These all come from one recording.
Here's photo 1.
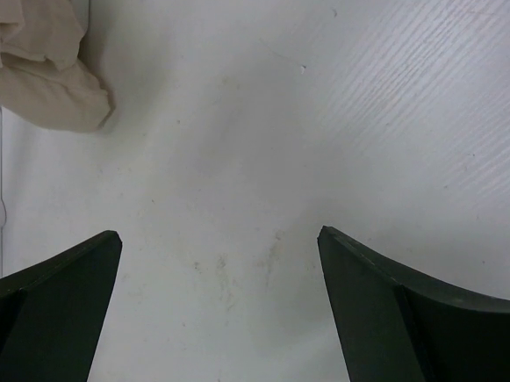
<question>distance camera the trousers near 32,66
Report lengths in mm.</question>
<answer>303 millimeters</answer>
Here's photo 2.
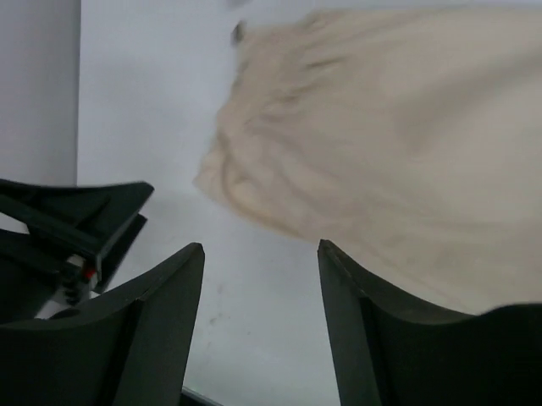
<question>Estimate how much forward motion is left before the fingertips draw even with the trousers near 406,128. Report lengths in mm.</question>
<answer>177 millimeters</answer>
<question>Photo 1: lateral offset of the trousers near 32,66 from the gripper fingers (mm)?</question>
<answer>left by 169 millimeters</answer>
